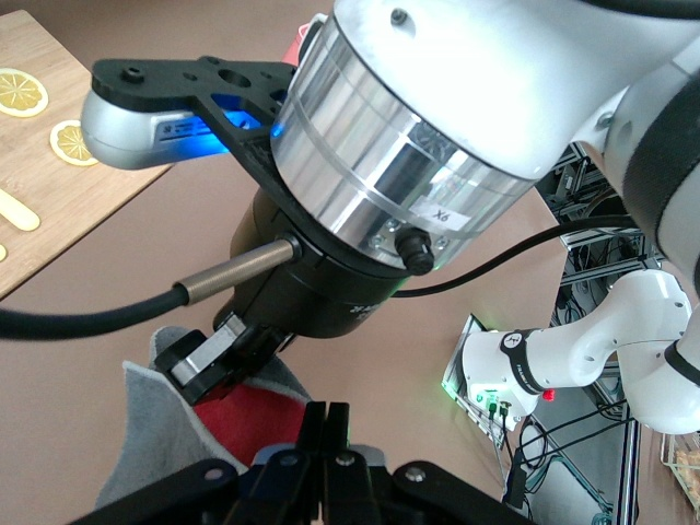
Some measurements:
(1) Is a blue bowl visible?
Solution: no
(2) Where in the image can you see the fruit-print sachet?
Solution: no fruit-print sachet visible
(3) I need to know which of pixel x=294, y=59 and the cloth is farther from the camera.
Solution: pixel x=294, y=59
(4) Measure pixel x=468, y=46 to pixel x=235, y=91, straight line. Give it in centimeters. No need to be exact.
Solution: 10 cm
(5) I want to know how far pixel x=237, y=395 is from pixel x=114, y=195. Give it in centimeters. No need to be exact.
Solution: 42 cm
